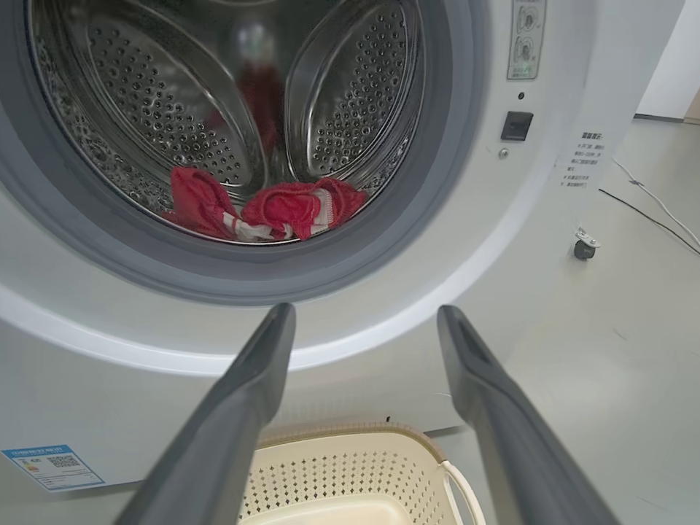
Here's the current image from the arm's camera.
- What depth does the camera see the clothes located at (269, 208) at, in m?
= 0.358
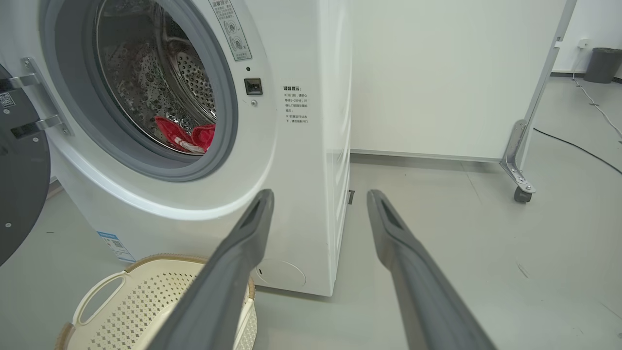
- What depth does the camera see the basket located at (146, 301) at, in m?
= 0.458
